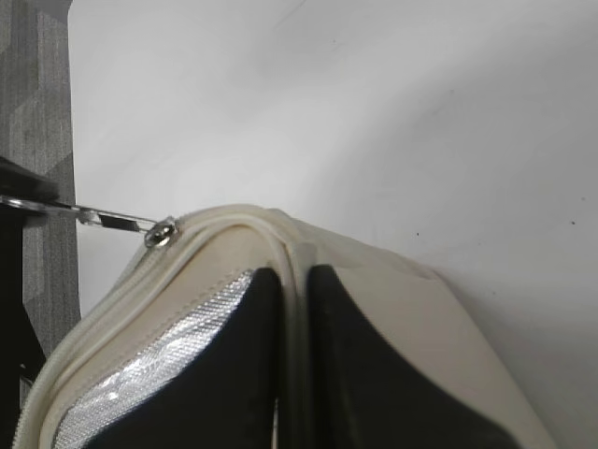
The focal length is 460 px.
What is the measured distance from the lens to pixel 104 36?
405 mm

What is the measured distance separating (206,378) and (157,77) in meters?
0.312

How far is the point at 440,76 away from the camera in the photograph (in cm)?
21.1

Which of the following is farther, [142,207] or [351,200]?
[142,207]

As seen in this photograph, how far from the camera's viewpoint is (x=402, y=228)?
20.5 centimetres

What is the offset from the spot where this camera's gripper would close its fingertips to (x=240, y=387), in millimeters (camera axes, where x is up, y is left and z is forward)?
(-1, 8, -52)

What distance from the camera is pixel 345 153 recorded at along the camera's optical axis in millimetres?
232

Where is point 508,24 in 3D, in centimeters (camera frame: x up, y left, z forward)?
(7.8, -8.9, 19.8)

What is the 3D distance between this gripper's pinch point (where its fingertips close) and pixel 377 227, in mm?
99

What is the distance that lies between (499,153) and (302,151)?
101 millimetres

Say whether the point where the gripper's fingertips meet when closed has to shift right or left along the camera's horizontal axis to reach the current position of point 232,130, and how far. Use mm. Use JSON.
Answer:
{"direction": "left", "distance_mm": 41}

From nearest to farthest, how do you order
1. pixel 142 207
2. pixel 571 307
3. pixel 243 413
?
pixel 243 413 < pixel 571 307 < pixel 142 207

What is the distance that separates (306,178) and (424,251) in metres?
0.075

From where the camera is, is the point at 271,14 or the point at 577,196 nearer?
the point at 577,196

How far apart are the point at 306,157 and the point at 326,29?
0.075 m

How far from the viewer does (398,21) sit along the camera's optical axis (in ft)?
0.760

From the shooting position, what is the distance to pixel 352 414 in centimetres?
6.1

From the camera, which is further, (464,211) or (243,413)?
(464,211)

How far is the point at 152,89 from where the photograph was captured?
1.125 ft

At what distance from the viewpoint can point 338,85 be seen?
244mm

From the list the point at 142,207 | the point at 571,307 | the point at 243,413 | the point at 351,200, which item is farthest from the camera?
the point at 142,207

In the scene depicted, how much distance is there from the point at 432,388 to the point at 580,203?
13.2 cm

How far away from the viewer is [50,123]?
1.409 metres

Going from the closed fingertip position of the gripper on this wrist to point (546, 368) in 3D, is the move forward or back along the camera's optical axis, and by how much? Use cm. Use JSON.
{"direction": "forward", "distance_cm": 4.2}

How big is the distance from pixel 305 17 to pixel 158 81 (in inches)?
5.15

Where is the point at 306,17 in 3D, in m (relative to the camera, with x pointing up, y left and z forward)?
(0.111, -0.003, 0.269)

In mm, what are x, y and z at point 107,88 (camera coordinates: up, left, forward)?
(98, 159, 381)
